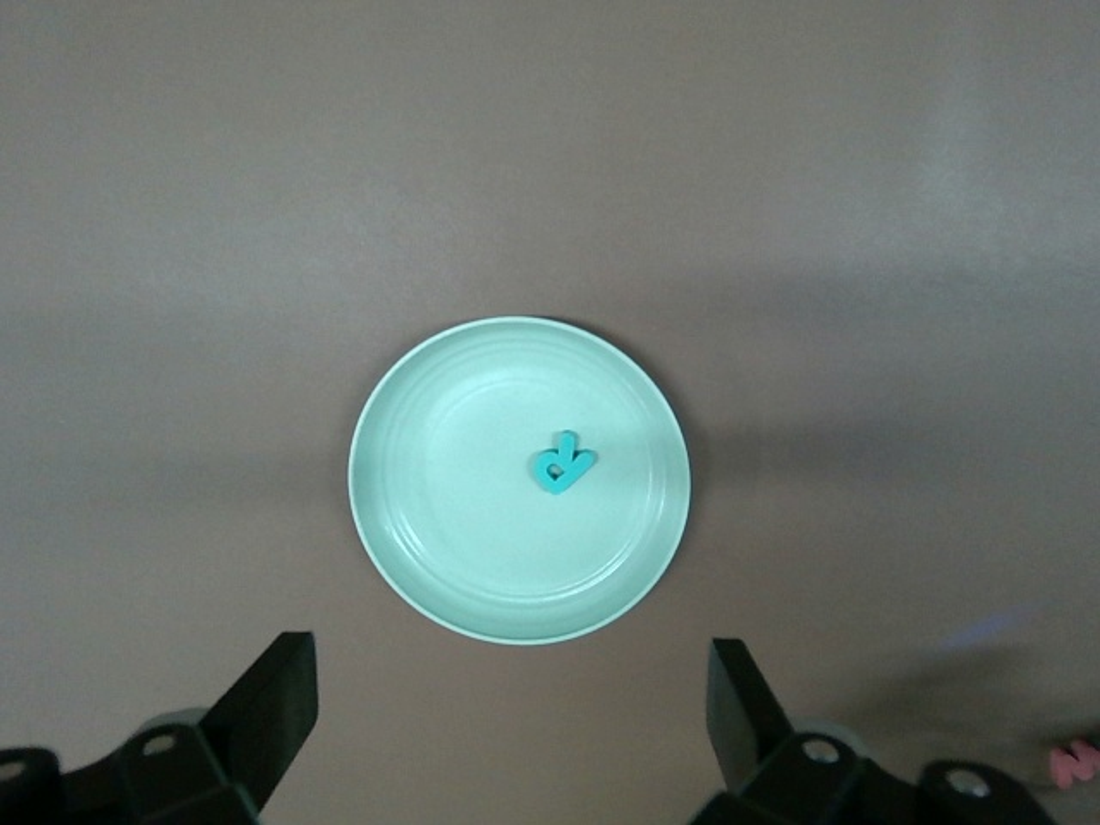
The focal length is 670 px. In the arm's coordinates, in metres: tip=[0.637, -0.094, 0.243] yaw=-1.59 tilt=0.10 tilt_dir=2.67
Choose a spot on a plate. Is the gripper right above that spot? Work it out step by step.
Plate: pixel (521, 476)
Spot straight below the gripper: (555, 454)
Gap right in the image ≈ -0.021 m
Gap up in the image ≈ -0.015 m
Image right, in the arm's axes = (cos(yaw), sin(yaw)) = (cos(-1.59), sin(-1.59)) = (-0.019, -1.000)
Image up, in the arm's axes = (-sin(yaw), cos(yaw)) = (1.000, -0.019)
Move = gap right * image right + gap up * image up = -0.021 * (-0.019, -1.000) + (-0.015) * (1.000, -0.019) = (-0.015, 0.021) m
Target = tip + move = (0.637, -0.094) + (-0.015, 0.021) = (0.622, -0.073) m
Distance to move = sqrt((-0.015)^2 + 0.021^2) = 0.026 m
Lined up (within 0.02 m)? 0.026 >= 0.02, so no
